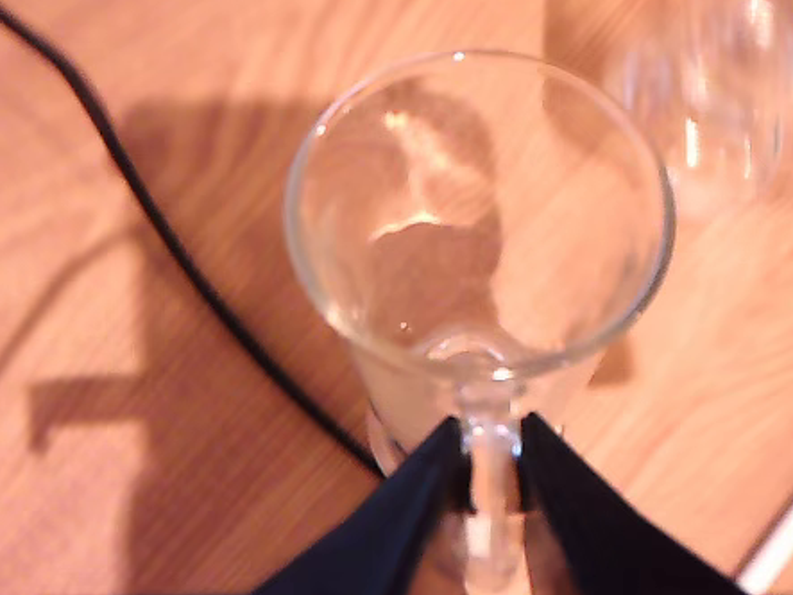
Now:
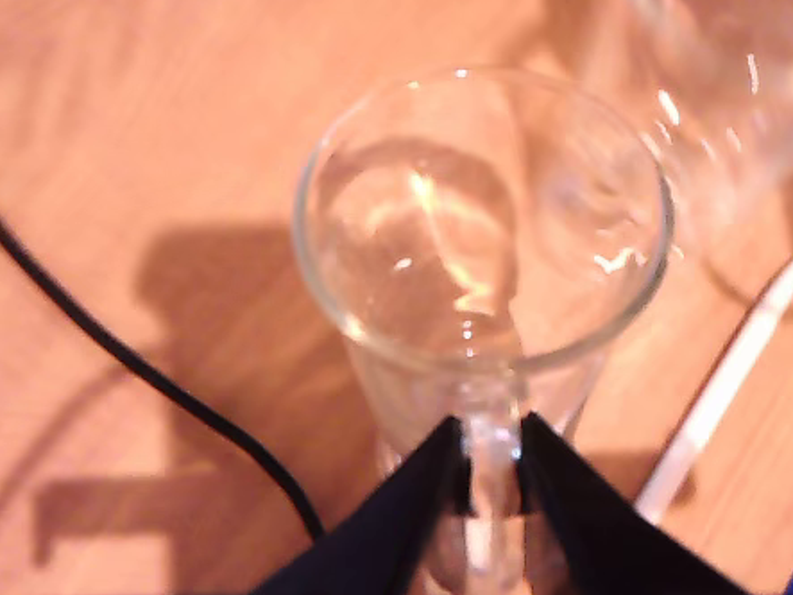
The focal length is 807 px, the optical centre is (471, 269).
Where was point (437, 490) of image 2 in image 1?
on the gripper
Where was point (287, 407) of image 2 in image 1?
hidden
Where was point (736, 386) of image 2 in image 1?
out of view
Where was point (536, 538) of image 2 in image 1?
on the gripper
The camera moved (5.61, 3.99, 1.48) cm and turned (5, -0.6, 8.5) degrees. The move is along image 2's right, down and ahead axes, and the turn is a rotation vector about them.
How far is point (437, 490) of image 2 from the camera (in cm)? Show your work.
In image 1: it moves with the camera, so can't triangulate
Estimated depth ≈ 10.3 cm
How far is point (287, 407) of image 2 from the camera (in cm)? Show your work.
In image 1: hidden, so can't triangulate
Estimated depth ≈ 24.3 cm
